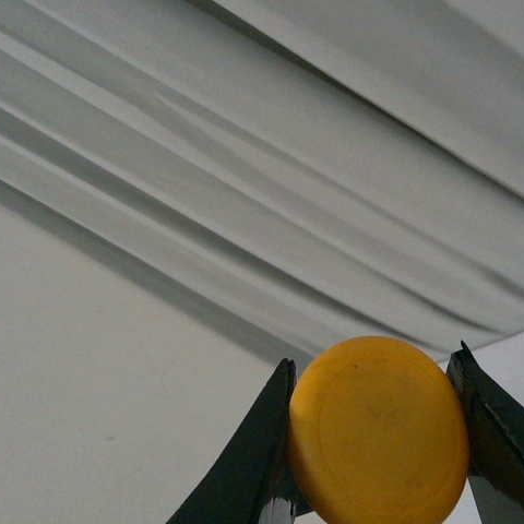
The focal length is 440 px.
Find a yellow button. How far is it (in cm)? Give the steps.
Position in the image: (379, 437)
Edge pixels: (289, 430), (465, 430)
Size in the image = 465 − 289 = 176 px
True size ≈ 3.3 cm
Depth = focal length × true size ÷ size in the image = 440 × 3.3 ÷ 176 = 8.2 cm
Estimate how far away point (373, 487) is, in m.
0.08
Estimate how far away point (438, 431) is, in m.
0.08
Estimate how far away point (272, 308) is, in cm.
75.1
